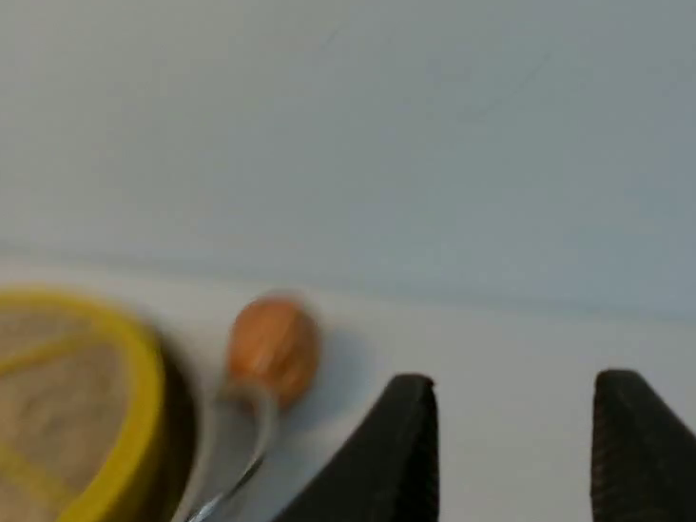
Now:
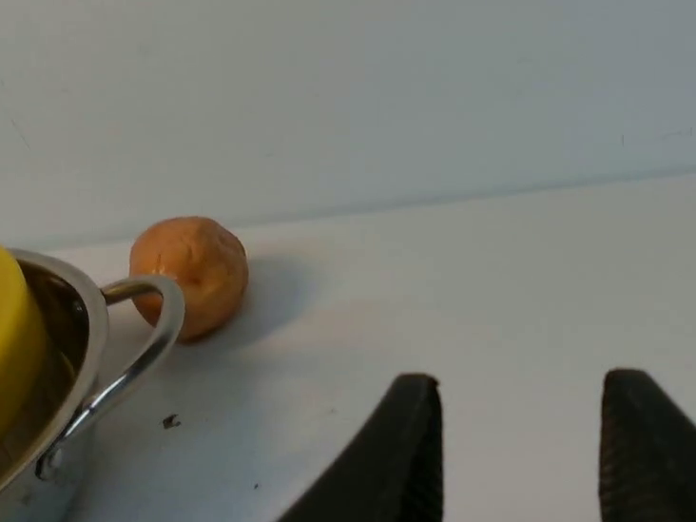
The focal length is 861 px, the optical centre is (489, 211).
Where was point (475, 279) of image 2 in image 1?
[506, 402]
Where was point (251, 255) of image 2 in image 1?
[323, 330]
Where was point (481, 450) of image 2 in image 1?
out of view
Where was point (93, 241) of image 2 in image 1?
[191, 282]
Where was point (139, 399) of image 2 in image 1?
[223, 464]
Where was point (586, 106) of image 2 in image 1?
[628, 259]
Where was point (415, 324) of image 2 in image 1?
[451, 439]
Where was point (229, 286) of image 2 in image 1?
[307, 378]
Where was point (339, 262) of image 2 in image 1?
[396, 357]
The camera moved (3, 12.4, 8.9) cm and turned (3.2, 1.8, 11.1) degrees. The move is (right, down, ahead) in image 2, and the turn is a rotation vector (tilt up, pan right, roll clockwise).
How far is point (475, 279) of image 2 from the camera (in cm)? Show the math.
In image 1: (506, 402)
Lens distortion: small
Corrected for the turn = (506, 402) rotated by (-3.2, -1.8, -11.1) degrees = (521, 448)
Shift in y = 448 − 279 = 169 px
Pixels from centre = 448 − 211 = 237 px
Depth = (focal length × move down − pixels from centre × move ahead) / shift = (861 × 12.4 − 237 × 8.9) / 169 = (10676.4 − 2109.3) / 169 = 8567.1 / 169 = 50.7 cm
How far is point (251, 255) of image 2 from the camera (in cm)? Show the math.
In image 1: (323, 330)
Lens distortion: small
Corrected for the turn = (323, 330) rotated by (-3.2, -1.8, -11.1) degrees = (324, 413)
Shift in y = 413 − 255 = 158 px
Pixels from centre = 413 − 211 = 202 px
Depth = (focal length × move down − pixels from centre × move ahead) / shift = (861 × 12.4 − 202 × 8.9) / 158 = (10676.4 − 1797.8) / 158 = 8878.6 / 158 = 56.2 cm
